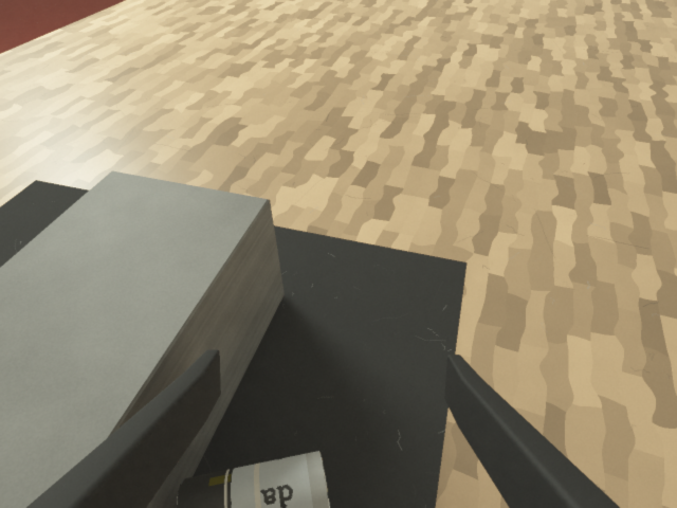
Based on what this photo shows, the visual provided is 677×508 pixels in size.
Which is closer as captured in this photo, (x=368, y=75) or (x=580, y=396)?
(x=580, y=396)

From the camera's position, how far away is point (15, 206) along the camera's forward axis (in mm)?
304

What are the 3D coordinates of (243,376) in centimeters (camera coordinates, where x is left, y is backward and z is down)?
(4.5, -21.0, 5.7)

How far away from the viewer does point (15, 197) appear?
0.31m

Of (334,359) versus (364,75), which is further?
(364,75)

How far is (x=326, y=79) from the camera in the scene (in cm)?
44.2

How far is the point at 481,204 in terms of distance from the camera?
299mm

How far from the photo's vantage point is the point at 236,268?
179 millimetres

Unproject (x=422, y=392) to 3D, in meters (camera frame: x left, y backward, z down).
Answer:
(-0.038, -0.203, 0.063)

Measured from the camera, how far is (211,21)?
571mm

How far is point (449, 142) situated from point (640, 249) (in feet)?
0.51

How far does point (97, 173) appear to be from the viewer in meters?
0.33

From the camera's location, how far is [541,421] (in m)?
0.19

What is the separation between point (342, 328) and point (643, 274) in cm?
17.4

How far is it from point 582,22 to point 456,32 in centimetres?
16.2

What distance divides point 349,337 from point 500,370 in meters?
0.07

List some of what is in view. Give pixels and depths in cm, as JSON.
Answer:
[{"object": "battery", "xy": [260, 486], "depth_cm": 15.1}, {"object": "box", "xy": [126, 320], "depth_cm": 15.1}]

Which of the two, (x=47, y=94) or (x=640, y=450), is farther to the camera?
(x=47, y=94)
